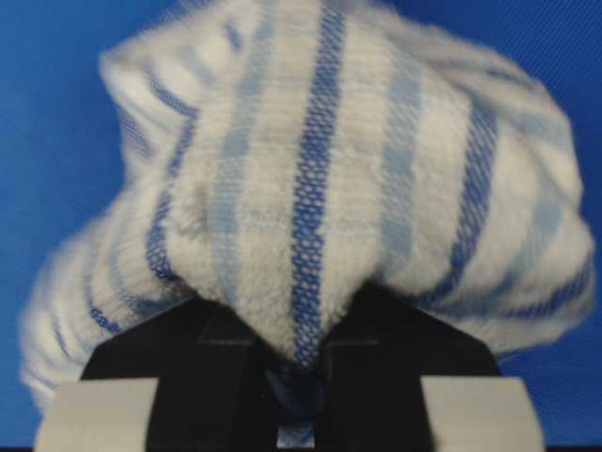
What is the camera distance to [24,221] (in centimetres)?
18.5

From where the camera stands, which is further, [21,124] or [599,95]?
[21,124]

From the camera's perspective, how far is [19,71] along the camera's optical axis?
0.180 metres

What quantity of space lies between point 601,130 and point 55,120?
14.7 cm

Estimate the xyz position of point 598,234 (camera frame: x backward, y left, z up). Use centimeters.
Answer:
(-14.2, -7.0, 0.0)

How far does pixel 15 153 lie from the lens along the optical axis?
18.3 centimetres

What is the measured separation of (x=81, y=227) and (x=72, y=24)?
0.194 ft

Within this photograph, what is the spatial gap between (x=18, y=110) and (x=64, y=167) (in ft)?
0.070

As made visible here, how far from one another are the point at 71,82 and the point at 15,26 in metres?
0.023

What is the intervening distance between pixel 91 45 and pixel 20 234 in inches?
2.39

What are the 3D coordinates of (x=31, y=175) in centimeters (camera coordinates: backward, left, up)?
(-18.3, 8.0, 1.8)

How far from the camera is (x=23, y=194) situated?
0.184 meters

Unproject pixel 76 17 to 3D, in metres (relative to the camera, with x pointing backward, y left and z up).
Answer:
(-0.177, 0.064, 0.063)

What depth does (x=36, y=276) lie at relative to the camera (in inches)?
7.37

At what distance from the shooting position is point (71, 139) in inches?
7.13

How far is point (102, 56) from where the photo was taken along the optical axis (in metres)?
0.177

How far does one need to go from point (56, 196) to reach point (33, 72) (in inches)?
1.45

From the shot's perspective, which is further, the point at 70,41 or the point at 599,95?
the point at 70,41

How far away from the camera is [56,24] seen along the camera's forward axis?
178 millimetres

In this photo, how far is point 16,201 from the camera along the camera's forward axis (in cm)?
18.4
